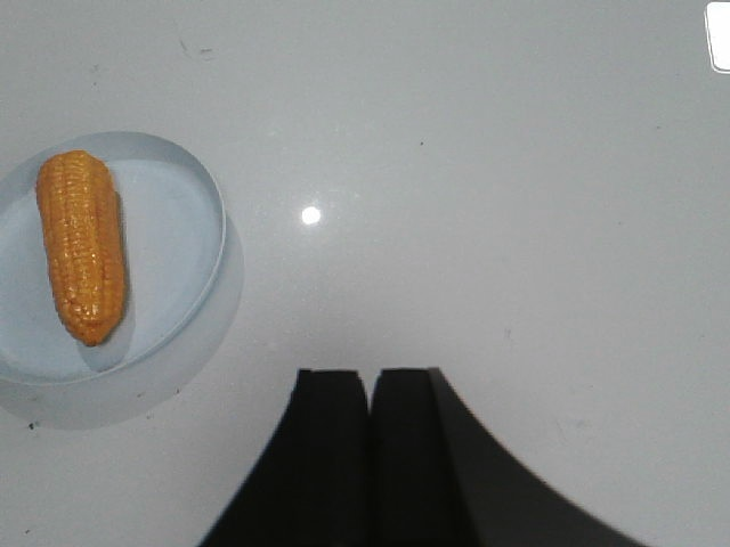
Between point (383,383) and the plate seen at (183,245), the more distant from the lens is the plate seen at (183,245).
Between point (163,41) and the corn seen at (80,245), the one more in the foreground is the corn seen at (80,245).
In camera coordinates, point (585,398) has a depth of 318 millimeters.
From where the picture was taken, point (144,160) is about 415 millimeters away.
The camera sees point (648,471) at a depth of 300 millimeters.
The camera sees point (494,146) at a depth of 399 millimeters.
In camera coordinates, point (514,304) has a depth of 345 millimeters.
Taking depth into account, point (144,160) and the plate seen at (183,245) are 82 millimeters apart.
